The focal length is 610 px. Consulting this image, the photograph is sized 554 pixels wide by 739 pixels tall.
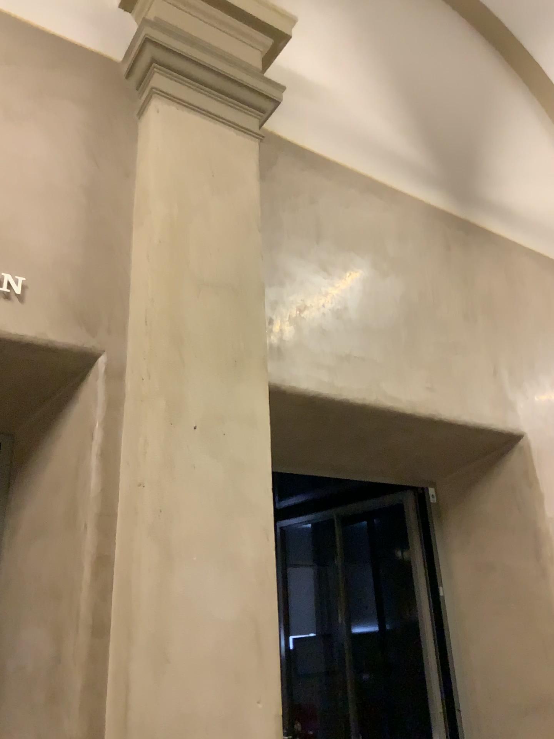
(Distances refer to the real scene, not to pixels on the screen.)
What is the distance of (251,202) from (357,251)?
33.5 inches

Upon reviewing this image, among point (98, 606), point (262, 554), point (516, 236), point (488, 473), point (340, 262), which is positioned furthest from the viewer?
point (516, 236)

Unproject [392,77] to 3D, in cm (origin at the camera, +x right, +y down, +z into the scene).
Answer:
(83, -201, 434)

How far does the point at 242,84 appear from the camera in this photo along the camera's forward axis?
2.93 m

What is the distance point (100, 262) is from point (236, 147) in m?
0.89

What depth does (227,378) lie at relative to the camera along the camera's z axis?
239 cm

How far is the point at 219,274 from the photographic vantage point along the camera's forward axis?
8.41 feet

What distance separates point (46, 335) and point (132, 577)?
909mm

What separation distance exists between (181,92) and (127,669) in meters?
2.36

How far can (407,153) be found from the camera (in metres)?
4.05

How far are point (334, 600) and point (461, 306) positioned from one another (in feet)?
8.07

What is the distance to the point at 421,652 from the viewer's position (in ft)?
11.8

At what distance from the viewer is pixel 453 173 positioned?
4.32 meters

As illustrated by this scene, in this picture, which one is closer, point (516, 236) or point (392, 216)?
point (392, 216)

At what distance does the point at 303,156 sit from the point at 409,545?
7.97 ft

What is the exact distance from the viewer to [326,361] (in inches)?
117

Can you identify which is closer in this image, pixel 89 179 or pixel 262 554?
pixel 262 554

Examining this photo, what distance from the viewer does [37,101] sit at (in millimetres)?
2551

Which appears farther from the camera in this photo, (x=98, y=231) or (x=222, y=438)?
(x=98, y=231)

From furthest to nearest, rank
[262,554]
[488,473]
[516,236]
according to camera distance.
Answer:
[516,236] > [488,473] > [262,554]

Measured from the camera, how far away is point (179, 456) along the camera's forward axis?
2133 mm

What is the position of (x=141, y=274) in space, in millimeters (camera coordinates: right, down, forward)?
(-517, -336, 2354)

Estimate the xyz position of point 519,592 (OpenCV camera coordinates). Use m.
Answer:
(1.36, 1.29, 3.43)
